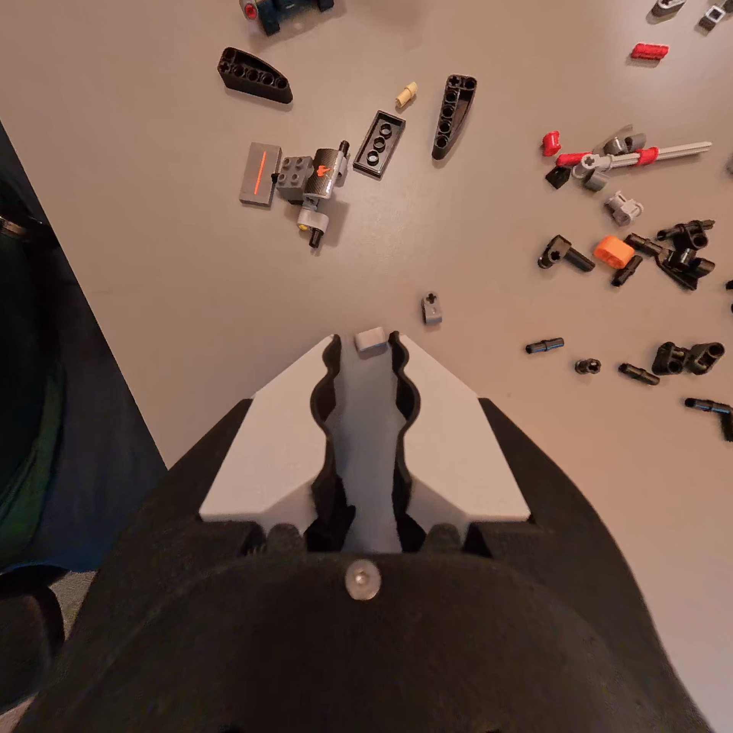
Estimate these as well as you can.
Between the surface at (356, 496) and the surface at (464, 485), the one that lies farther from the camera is the surface at (356, 496).
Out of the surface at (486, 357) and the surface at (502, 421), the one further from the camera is the surface at (486, 357).
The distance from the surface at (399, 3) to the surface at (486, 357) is eight inches.
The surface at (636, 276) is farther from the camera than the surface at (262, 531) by four inches.
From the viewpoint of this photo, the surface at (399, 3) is seven inches away.
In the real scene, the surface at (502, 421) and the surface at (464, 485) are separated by one inch, point to point.
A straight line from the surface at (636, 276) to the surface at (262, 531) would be eight inches long.
